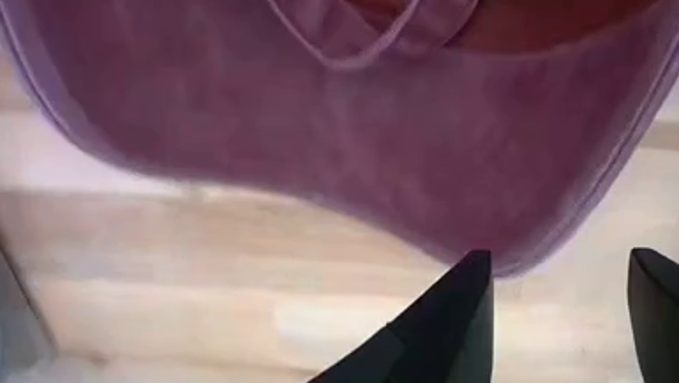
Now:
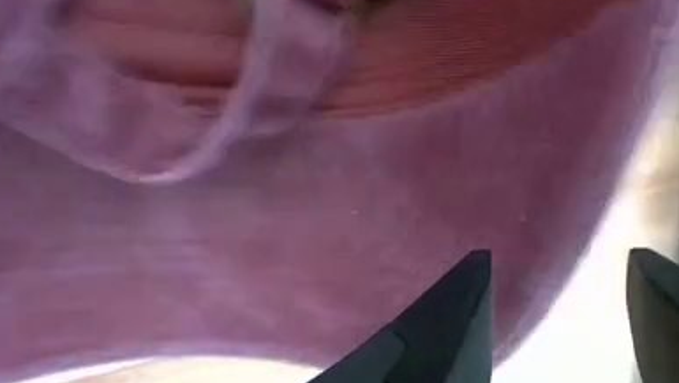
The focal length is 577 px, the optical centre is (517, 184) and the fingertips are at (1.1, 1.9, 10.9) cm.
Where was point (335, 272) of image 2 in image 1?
[433, 167]
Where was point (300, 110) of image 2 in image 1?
[439, 43]
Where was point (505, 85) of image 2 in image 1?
[576, 51]
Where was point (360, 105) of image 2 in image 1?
[478, 46]
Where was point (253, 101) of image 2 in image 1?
[405, 26]
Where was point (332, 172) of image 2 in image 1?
[449, 93]
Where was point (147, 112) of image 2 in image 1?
[342, 20]
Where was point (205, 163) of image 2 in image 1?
[367, 62]
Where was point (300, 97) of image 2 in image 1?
[441, 35]
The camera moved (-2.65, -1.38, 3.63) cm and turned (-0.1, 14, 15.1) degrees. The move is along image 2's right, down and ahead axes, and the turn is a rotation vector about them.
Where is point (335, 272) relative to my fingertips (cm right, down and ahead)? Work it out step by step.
Match in image 1: (433, 167)
Lens distortion: small
Corrected for the turn = (433, 167) rotated by (0.1, -14, -15.1) degrees = (280, 208)
Shift in y = 208 - 272 = -64 px
Pixels from centre = 208 - 184 = 24 px
Depth = (focal length · move down - pixels from centre · move ahead) / shift = (577 · (-1.38) - 24 · 3.63) / (-64) = (-796.26 - 87.12) / (-64) = -883.38 / (-64) = 13.8 cm
Right of the camera = (x - centre x) · depth / focal length = (335 - 517) · 13.8 / 577 = -4.4 cm
Down from the camera = (y - centre y) · depth / focal length = (272 - 184) · 13.8 / 577 = 2.1 cm
Offset = (right, down, depth) - fingertips = (-4.4, 2.1, 13.8) - (1.1, 1.9, 10.9) = (-5.5, 0.2, 2.9) cm
If I closed now, would that point be between the fingertips? no
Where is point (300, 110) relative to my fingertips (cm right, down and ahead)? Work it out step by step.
Match in image 1: (439, 43)
Lens distortion: small
Corrected for the turn = (439, 43) rotated by (0.1, -14, -15.1) degrees = (251, 78)
Shift in x = 251 - 300 = -49 px
Pixels from centre = 251 - 517 = -266 px
Depth = (focal length · move right - pixels from centre · move ahead) / shift = (577 · (-2.65) - (-266) · 3.63) / (-49) = (-1529.05 - (-965.58)) / (-49) = -563.47 / (-49) = 11.5 cm
Right of the camera = (x - centre x) · depth / focal length = (300 - 517) · 11.5 / 577 = -4.3 cm
Down from the camera = (y - centre y) · depth / focal length = (110 - 184) · 11.5 / 577 = -1.5 cm
Offset = (right, down, depth) - fingertips = (-4.3, -1.5, 11.5) - (1.1, 1.9, 10.9) = (-5.4, -3.4, 0.6) cm
If I closed now, would that point be between the fingertips? no
